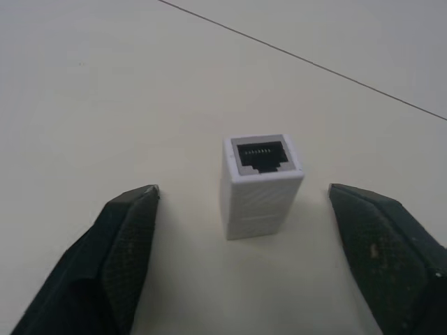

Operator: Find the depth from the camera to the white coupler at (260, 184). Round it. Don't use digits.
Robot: eight centimetres
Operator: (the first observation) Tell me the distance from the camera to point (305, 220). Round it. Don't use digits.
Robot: ten centimetres
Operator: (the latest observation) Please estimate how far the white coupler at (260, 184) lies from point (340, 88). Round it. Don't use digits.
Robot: ten centimetres
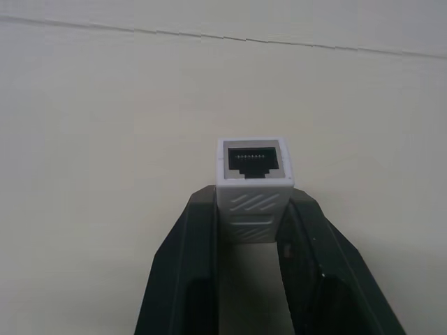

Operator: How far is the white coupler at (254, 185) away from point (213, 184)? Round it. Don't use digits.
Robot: three centimetres
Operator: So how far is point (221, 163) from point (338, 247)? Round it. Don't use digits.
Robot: four centimetres
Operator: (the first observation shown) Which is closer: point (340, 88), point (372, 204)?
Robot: point (372, 204)
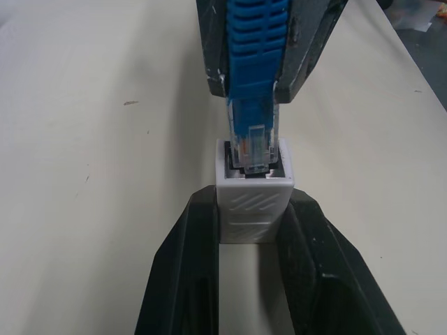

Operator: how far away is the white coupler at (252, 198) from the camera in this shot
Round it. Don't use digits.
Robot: eight centimetres
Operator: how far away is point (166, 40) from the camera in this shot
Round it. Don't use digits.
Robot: eighteen centimetres
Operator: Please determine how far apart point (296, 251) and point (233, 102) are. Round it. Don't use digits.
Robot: four centimetres
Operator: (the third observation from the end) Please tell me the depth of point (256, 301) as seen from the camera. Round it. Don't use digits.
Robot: eight centimetres
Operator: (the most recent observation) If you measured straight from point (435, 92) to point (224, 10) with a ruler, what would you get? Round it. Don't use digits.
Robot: seventeen centimetres
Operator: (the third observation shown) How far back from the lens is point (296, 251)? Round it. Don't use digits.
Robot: seven centimetres
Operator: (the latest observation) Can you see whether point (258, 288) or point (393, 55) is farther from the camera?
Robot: point (393, 55)
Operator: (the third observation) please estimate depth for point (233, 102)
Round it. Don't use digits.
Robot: seven centimetres
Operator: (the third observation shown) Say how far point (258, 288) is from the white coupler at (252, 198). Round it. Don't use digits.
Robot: three centimetres
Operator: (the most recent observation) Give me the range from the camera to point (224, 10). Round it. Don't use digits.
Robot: six centimetres
